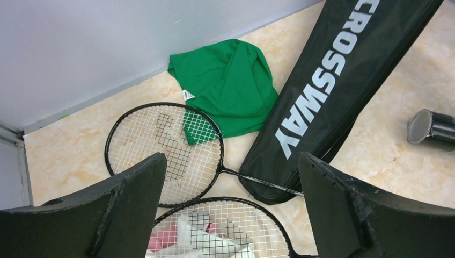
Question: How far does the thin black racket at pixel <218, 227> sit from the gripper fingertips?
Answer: 11.9 in

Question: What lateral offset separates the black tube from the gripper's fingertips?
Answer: right 13.8 in

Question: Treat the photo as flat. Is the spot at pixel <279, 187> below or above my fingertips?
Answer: below

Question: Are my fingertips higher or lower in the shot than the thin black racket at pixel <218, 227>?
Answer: higher

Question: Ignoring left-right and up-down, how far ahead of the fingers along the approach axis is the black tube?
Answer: 7.2 in

